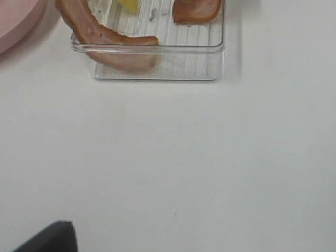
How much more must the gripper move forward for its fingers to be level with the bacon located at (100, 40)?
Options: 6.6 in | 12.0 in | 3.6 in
12.0 in
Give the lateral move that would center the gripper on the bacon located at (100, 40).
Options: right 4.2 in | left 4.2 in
left 4.2 in
